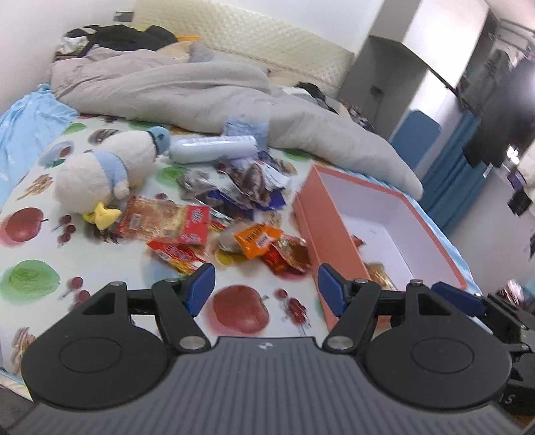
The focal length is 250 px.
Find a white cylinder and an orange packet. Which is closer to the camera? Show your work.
White cylinder: pixel (192, 150), depth ≈ 54.8 cm
Orange packet: pixel (255, 239), depth ≈ 40.9 cm
Compare the depths: 40.9 < 54.8
Closer to the camera: orange packet
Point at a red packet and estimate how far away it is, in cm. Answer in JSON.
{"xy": [197, 215], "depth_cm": 44.4}
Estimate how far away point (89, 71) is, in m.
0.627
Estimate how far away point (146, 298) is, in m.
0.085
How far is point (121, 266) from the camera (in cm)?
31.6
